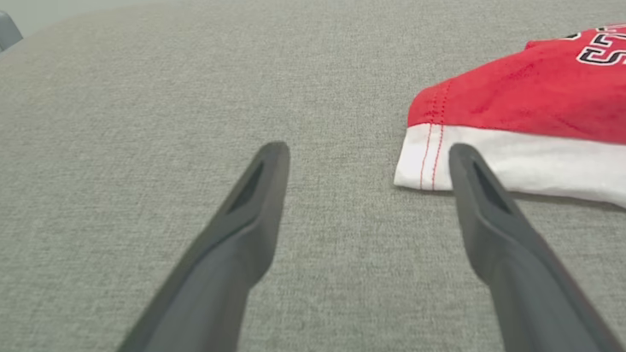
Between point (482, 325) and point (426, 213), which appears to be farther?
point (426, 213)

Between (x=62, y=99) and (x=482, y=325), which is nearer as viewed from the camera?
(x=482, y=325)

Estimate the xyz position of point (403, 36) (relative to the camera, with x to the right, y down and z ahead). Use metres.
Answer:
(0.064, -0.099, 0.284)

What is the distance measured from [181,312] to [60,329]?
134mm

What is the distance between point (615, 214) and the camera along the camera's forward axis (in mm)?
157

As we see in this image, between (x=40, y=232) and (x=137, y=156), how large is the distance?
0.053m

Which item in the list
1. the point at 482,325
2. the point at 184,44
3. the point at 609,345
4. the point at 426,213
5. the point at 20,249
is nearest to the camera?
the point at 609,345

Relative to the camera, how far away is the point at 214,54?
1.015 feet

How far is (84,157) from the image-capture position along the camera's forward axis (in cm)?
24.6

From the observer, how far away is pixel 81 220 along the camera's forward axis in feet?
0.699

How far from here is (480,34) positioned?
10.62 inches

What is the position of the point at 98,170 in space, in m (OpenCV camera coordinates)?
(-0.109, -0.004, 0.236)

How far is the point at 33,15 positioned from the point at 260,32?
29.31 inches

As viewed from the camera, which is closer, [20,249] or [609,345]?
[609,345]

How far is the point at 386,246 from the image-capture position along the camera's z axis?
17.0cm

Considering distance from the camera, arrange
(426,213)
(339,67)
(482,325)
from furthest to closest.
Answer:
(339,67)
(426,213)
(482,325)

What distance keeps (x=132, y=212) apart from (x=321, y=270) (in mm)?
96

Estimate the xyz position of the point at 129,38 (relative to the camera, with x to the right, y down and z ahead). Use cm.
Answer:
(-15.2, -11.6, 36.5)

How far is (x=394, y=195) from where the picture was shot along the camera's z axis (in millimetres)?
186

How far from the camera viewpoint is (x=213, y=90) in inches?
10.67

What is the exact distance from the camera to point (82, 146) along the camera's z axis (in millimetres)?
253

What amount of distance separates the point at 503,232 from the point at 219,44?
11.51 inches

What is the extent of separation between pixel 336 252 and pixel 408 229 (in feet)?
0.101
